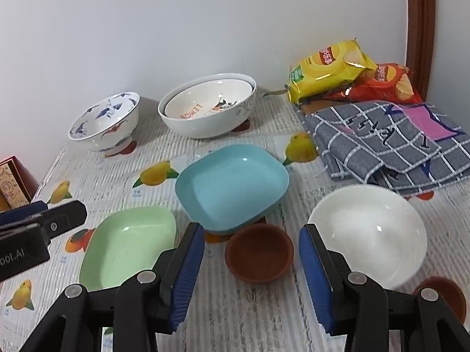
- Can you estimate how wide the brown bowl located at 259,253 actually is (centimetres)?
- I'd put it at 7.2 centimetres.
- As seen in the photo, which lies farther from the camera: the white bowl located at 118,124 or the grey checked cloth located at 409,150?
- The white bowl is farther.
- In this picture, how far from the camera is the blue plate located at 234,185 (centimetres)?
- Looks like 36.1 centimetres.
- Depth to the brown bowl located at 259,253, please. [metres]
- That's 0.266 metres.
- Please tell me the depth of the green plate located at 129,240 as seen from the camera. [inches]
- Depth: 12.0 inches.
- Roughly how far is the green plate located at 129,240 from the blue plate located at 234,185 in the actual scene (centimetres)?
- That's roughly 16.9 centimetres.
